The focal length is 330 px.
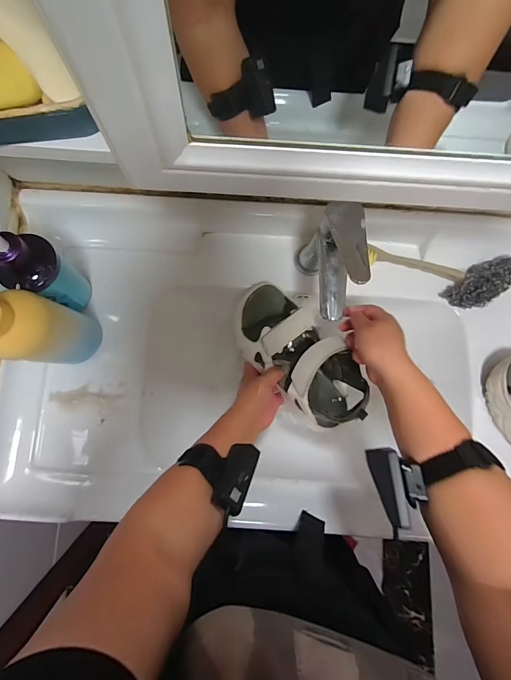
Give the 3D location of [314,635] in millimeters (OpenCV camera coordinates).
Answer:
(41, 219, 276)

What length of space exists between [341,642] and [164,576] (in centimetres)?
14.4

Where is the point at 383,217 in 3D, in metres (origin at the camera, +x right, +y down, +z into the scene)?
(0.202, -0.202, 0.542)

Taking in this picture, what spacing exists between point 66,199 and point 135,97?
0.393 meters

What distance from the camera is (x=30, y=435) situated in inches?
17.75

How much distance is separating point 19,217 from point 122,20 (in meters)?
0.469

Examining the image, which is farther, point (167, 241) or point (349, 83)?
point (349, 83)

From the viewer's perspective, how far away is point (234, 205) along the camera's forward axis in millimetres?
500

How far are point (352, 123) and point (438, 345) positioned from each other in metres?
0.400

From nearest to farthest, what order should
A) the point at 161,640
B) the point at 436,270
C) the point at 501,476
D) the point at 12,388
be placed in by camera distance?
the point at 161,640, the point at 501,476, the point at 12,388, the point at 436,270

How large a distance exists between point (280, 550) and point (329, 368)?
245 millimetres

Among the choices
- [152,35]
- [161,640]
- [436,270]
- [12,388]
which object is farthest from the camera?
[436,270]

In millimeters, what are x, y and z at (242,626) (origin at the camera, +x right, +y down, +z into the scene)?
(-12, 204, 260)

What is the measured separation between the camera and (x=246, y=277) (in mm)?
556

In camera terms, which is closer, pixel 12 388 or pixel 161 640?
pixel 161 640

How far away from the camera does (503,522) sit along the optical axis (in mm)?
314

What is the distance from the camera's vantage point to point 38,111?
0.597ft

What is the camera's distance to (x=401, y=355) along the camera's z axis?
40.8cm

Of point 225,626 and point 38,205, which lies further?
point 38,205

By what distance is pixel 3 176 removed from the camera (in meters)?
0.422

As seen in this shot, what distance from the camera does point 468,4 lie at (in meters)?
0.343

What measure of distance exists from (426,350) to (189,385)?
1.309 ft

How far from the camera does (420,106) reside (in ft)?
1.268
